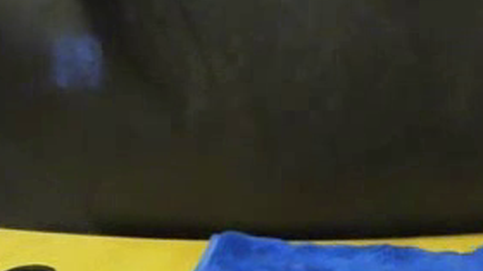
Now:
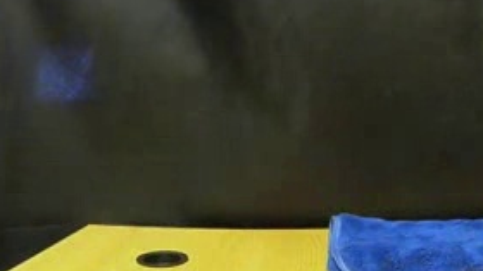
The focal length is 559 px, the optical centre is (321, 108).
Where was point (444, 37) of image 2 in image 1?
out of view
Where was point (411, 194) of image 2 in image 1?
[344, 202]
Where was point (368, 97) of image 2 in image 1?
[277, 80]
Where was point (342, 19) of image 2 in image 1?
out of view
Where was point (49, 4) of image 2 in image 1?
out of view
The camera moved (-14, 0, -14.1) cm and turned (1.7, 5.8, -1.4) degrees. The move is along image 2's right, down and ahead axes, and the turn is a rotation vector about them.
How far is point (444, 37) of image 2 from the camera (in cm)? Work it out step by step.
Match in image 1: out of view, so can't triangulate
Depth ≈ 60.6 cm
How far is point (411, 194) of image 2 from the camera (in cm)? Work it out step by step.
Match in image 1: (344, 202)
Lens distortion: too large to triangulate
Depth ≈ 64.9 cm
